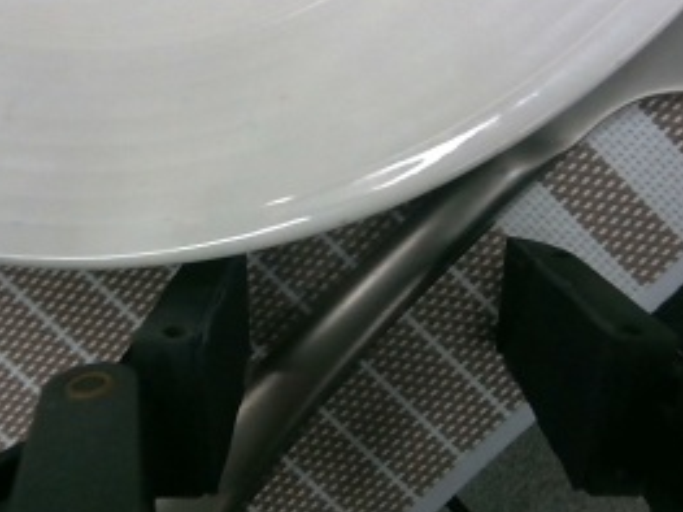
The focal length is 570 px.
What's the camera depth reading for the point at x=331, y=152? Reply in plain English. In this image, the depth of the point at x=331, y=152 is roughly 0.073 m.
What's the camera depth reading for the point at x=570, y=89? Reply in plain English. In this image, the depth of the point at x=570, y=89 is roughly 0.070 m.
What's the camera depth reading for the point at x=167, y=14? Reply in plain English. In this image, the depth of the point at x=167, y=14 is roughly 0.085 m.
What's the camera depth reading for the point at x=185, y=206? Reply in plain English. In this image, the depth of the point at x=185, y=206 is roughly 0.073 m.
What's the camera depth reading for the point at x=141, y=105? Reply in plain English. In this image, the depth of the point at x=141, y=105 is roughly 0.076 m.
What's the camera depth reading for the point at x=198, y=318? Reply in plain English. In this image, the depth of the point at x=198, y=318 is roughly 0.072 m.
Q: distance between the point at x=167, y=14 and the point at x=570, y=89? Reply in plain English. The 3D distance between the point at x=167, y=14 and the point at x=570, y=89 comes to 0.060 m.
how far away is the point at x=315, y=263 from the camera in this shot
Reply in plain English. The camera is separated from the point at x=315, y=263 by 0.108 m.
